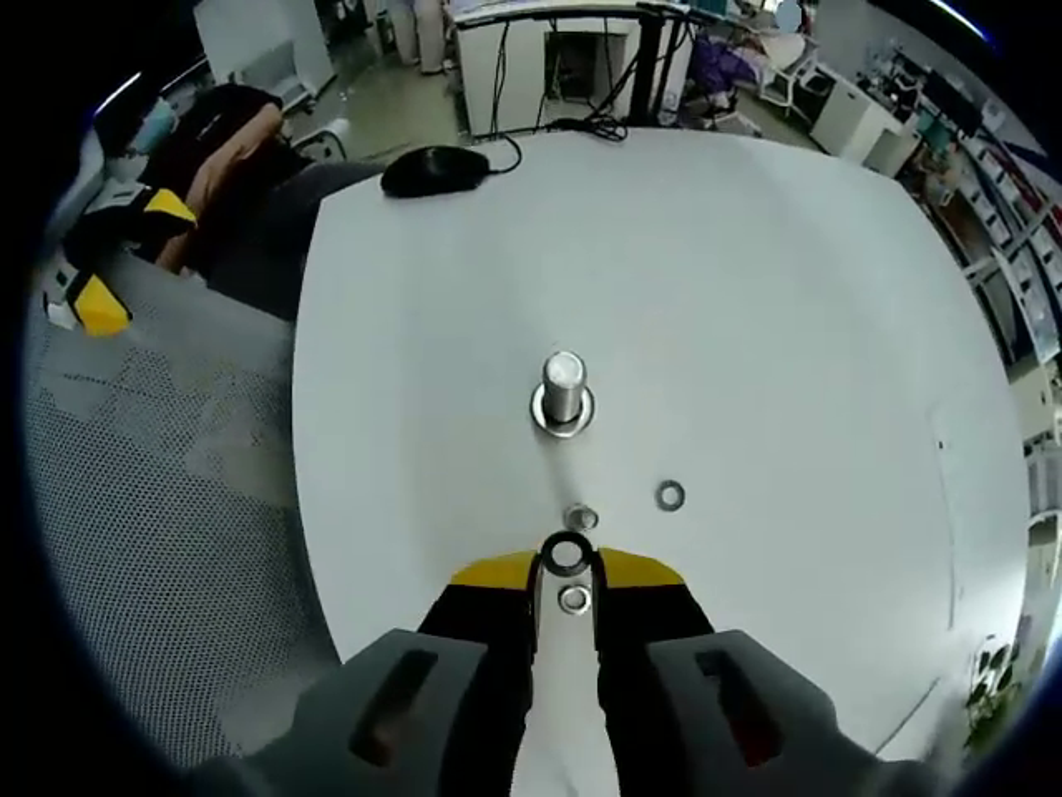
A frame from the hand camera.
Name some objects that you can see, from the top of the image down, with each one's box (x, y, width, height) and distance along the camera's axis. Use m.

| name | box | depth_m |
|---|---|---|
| black computer mouse | [380, 146, 111, 52] | 0.264 |
| silver metal bolt | [543, 350, 43, 75] | 0.149 |
| silver metal bolt | [563, 503, 36, 30] | 0.193 |

